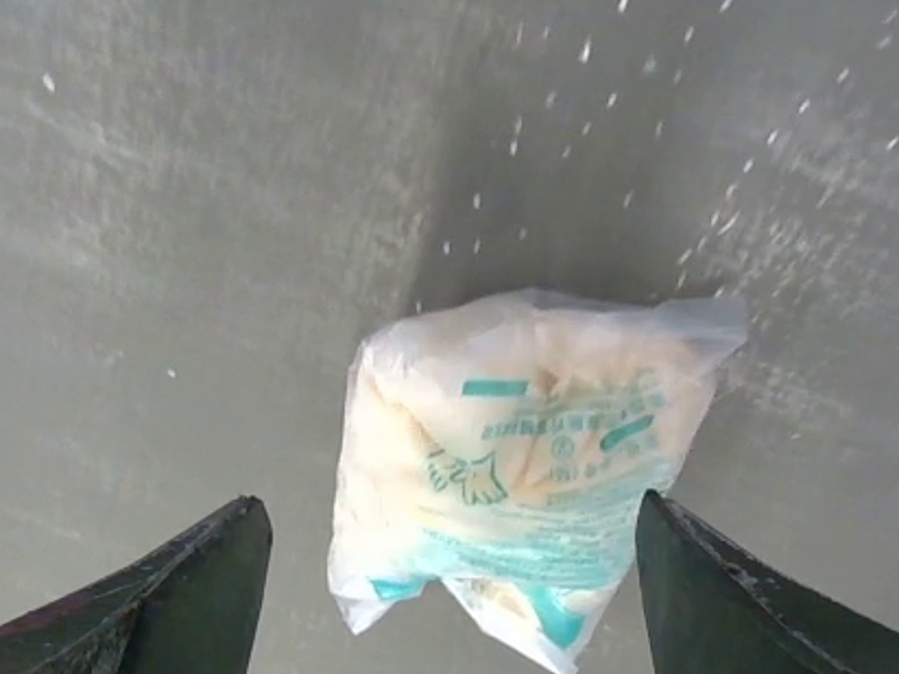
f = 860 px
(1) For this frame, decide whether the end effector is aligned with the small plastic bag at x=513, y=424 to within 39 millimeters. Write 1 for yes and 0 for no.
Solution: 1
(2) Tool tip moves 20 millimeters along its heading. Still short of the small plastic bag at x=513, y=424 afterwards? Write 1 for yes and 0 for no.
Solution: 1
